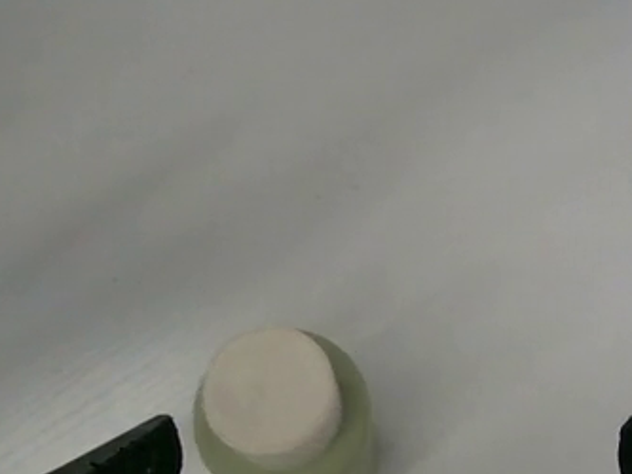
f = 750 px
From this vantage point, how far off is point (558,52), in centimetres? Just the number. 50.3
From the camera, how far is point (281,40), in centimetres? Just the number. 52.1
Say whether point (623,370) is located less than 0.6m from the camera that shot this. Yes.
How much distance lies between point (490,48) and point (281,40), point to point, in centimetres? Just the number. 14.0
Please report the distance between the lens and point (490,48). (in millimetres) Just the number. 508
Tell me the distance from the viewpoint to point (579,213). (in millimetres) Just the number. 449
